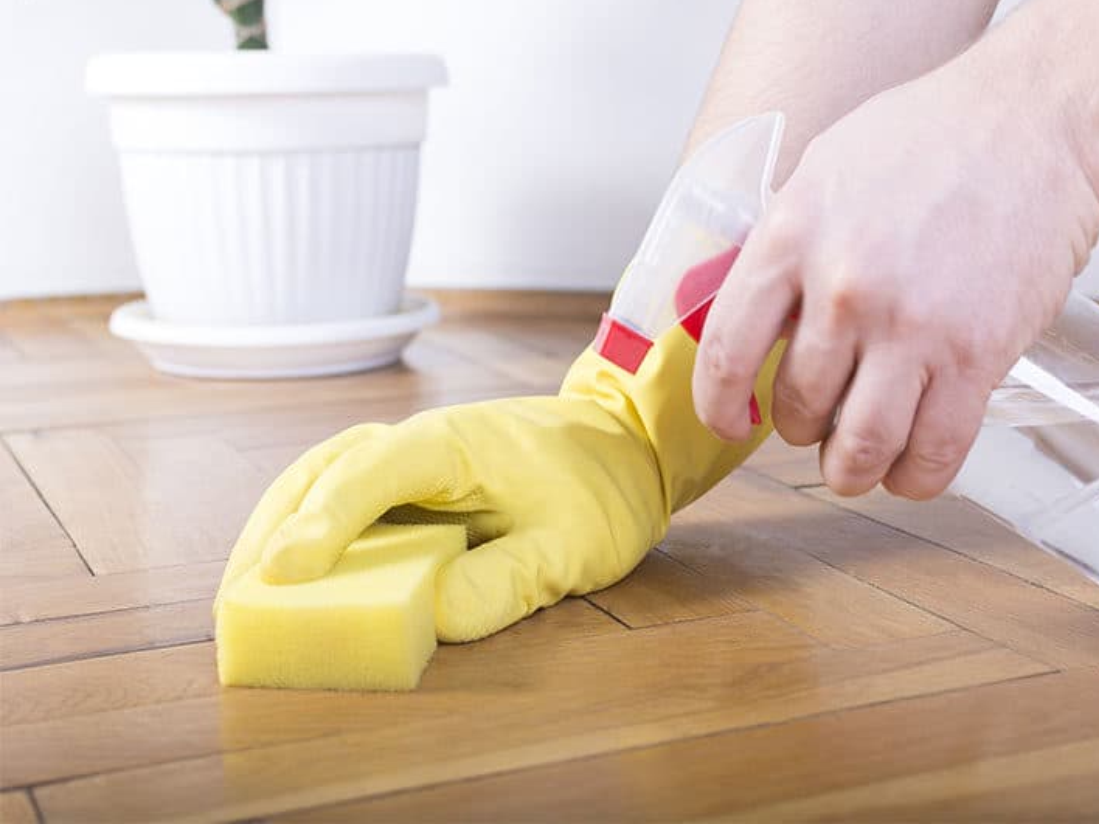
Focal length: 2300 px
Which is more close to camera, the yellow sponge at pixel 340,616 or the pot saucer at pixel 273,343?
the yellow sponge
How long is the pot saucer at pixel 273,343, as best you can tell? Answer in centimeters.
Approximately 17.5 cm.
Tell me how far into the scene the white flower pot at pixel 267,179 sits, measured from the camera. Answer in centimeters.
Close to 121.5 cm.
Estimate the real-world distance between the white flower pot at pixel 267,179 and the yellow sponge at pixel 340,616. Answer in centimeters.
approx 56.9 cm
